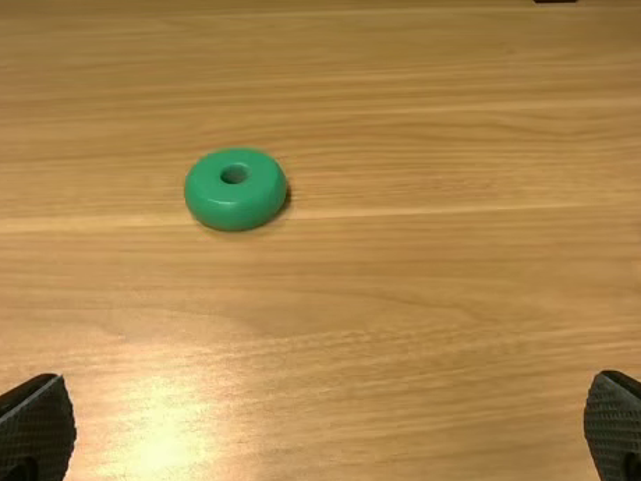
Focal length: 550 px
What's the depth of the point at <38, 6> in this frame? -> about 52 centimetres
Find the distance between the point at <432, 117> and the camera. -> about 39 centimetres
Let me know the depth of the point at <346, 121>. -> about 38 centimetres
